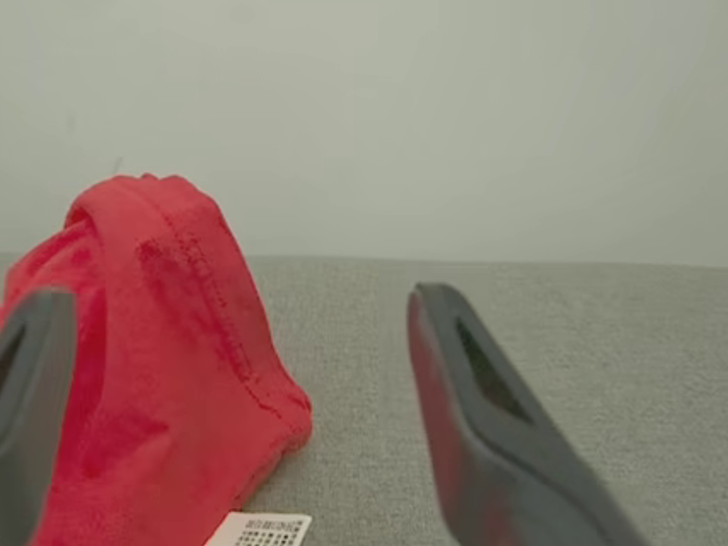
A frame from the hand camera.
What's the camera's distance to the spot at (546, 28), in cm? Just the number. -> 61.2
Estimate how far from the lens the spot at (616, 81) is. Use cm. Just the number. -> 62.9
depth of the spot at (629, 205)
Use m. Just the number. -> 0.667
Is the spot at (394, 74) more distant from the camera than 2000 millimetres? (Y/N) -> N
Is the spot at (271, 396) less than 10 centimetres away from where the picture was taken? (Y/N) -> N
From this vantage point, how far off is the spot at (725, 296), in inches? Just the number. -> 19.0
